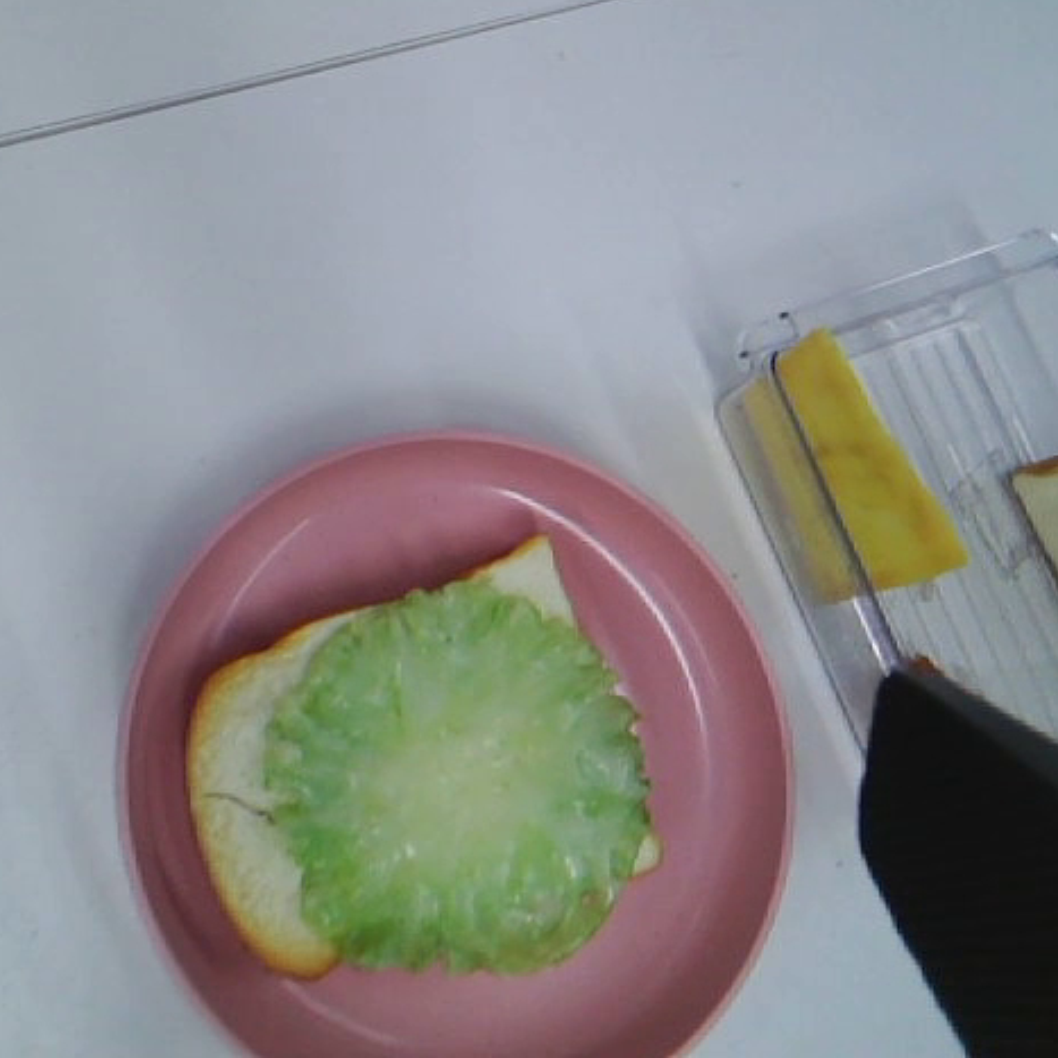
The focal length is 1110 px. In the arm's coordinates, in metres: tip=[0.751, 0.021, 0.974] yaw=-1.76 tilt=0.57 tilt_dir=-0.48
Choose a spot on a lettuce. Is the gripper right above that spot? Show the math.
Lettuce: pixel (456, 773)
Where the gripper would land: (265, 700)
Gap right in the image ≈ 0.059 m
Gap up in the image ≈ -0.021 m
Image right, in the arm's axes = (cos(yaw), sin(yaw)) = (cos(-1.76), sin(-1.76)) = (-0.188, -0.982)
Image up, in the arm's axes = (-sin(yaw), cos(yaw)) = (0.982, -0.188)
Move = gap right × image right + gap up × image up = 0.059 × (-0.188, -0.982) + (-0.021) × (0.982, -0.188) = (-0.032, -0.054) m
Goal = tip + move = (0.751, 0.021) + (-0.032, -0.054) = (0.719, -0.033) m
Length of the move = √((-0.032)² + (-0.054)²) = 0.063 m
Lined up (within 0.02 m)? 0.063 ≥ 0.02, so no
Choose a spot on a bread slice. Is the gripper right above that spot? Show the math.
Bread slice: pixel (254, 875)
Where the gripper would land: (265, 700)
Gap right in the image ≈ -0.001 m
Gap up in the image ≈ -0.050 m
Image right, in the arm's axes = (cos(yaw), sin(yaw)) = (cos(-1.76), sin(-1.76)) = (-0.188, -0.982)
Image up, in the arm's axes = (-sin(yaw), cos(yaw)) = (0.982, -0.188)
Move = gap right × image right + gap up × image up = -0.001 × (-0.188, -0.982) + (-0.050) × (0.982, -0.188) = (-0.049, 0.010) m
Goal = tip + move = (0.751, 0.021) + (-0.049, 0.010) = (0.702, 0.031) m
Length of the move = √((-0.049)² + 0.010²) = 0.050 m
Lined up (within 0.02 m)? 0.050 ≥ 0.02, so no
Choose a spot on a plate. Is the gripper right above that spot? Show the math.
Plate: pixel (390, 515)
Where the gripper would land: (265, 700)
Gap right in the image ≈ 0.040 m
Gap up in the image ≈ 0.060 m
Image right, in the arm's axes = (cos(yaw), sin(yaw)) = (cos(-1.76), sin(-1.76)) = (-0.188, -0.982)
Image up, in the arm's axes = (-sin(yaw), cos(yaw)) = (0.982, -0.188)
Move = gap right × image right + gap up × image up = 0.040 × (-0.188, -0.982) + 0.060 × (0.982, -0.188) = (0.051, -0.051) m
Goal = tip + move = (0.751, 0.021) + (0.051, -0.051) = (0.802, -0.030) m
Length of the move = √(0.051² + (-0.051)²) = 0.072 m
Lined up (within 0.02 m)? 0.072 ≥ 0.02, so no
